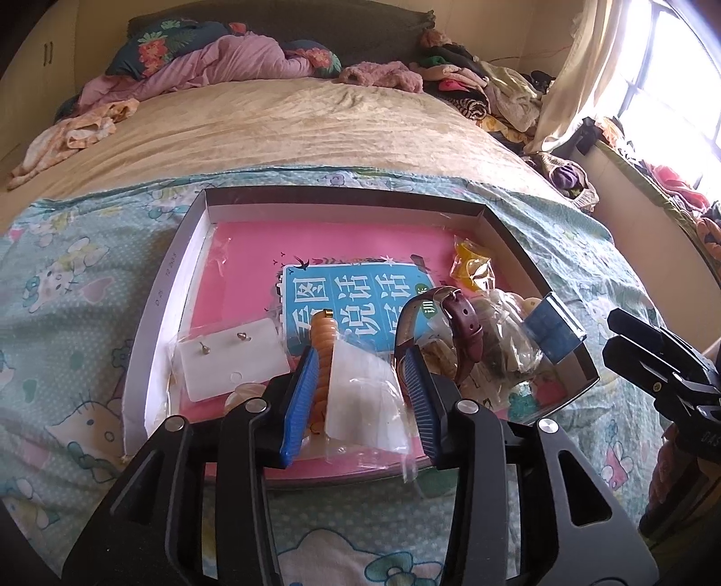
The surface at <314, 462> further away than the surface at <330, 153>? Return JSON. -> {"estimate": false}
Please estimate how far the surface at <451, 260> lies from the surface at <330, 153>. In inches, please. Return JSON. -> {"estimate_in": 10.0}
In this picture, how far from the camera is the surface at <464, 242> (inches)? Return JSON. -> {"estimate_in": 11.0}
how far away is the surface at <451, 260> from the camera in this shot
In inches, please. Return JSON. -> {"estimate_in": 10.2}
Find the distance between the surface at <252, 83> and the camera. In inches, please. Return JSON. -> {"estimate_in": 34.7}
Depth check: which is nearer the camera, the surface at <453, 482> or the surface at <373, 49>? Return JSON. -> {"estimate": "surface at <453, 482>"}
